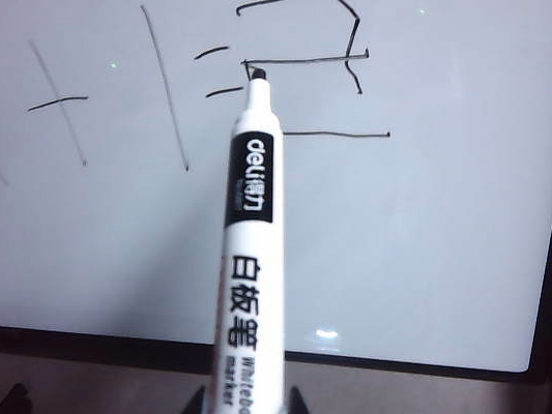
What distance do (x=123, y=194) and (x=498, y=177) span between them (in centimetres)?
30.7

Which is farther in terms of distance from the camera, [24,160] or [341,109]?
[24,160]

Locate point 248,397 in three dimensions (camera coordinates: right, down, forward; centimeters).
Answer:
(-0.5, 3.6, 8.8)

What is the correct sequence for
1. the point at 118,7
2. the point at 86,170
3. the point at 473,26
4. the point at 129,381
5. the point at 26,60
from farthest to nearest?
the point at 129,381, the point at 86,170, the point at 26,60, the point at 118,7, the point at 473,26

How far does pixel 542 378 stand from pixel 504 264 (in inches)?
5.63

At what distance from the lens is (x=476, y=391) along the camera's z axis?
3.875 feet

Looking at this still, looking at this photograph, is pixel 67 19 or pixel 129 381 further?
pixel 129 381

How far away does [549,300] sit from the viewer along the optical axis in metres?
0.374

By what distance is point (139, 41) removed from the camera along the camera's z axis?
1.085 ft

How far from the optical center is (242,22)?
0.303 metres

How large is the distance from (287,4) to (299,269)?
0.226m

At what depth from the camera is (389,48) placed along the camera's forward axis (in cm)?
28.9

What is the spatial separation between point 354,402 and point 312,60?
3.671 feet

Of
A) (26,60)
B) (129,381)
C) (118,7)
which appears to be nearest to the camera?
(118,7)

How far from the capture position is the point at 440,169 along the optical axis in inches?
12.98

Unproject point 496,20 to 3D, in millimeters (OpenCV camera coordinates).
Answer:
(125, -106, 265)

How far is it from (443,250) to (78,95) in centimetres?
31.1

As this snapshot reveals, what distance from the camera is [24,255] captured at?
51.9cm

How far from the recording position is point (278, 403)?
0.298 feet

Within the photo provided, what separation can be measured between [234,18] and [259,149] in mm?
212

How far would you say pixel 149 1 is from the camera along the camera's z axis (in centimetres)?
31.1

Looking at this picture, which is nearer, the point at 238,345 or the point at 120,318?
the point at 238,345

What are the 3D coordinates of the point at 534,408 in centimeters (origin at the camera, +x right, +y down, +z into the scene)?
(25.8, 20.0, 45.8)
